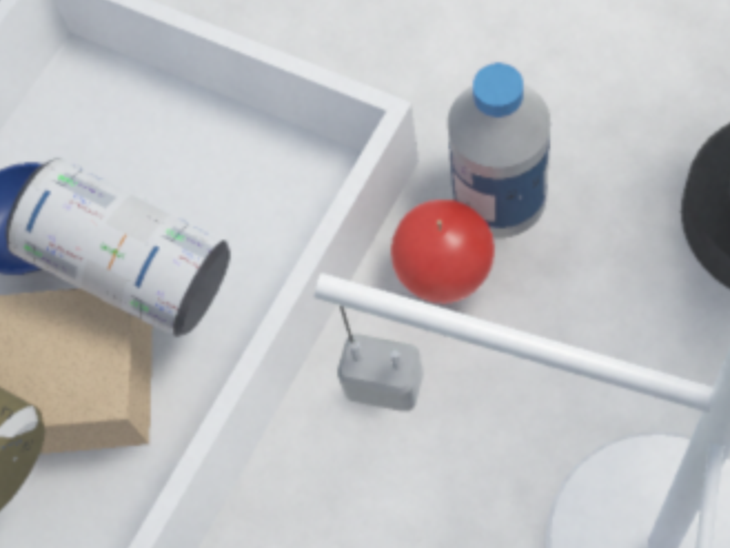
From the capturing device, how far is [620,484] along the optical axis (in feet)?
2.472

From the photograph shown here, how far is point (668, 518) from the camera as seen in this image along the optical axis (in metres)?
0.658

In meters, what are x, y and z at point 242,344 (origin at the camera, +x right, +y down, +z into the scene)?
(-0.080, 0.047, 0.831)

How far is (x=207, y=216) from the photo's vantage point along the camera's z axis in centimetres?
87.4

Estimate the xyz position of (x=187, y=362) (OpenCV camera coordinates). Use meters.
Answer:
(-0.116, 0.058, 0.829)

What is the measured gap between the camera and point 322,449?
798 mm

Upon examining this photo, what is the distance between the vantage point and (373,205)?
825 millimetres

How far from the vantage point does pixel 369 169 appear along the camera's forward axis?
0.793 meters

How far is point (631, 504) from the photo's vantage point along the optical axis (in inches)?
29.44

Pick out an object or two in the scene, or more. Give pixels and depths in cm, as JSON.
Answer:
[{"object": "bottle", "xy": [500, 149], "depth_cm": 75.4}, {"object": "charger", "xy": [380, 373], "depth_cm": 57.5}]

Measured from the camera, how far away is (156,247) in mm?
739
